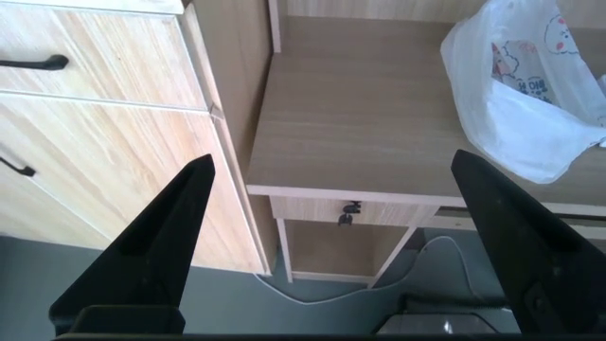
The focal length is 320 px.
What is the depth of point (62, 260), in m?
1.145
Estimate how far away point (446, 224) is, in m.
0.571
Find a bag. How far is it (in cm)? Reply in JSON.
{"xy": [530, 104], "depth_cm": 38.1}
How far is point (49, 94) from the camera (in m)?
0.417
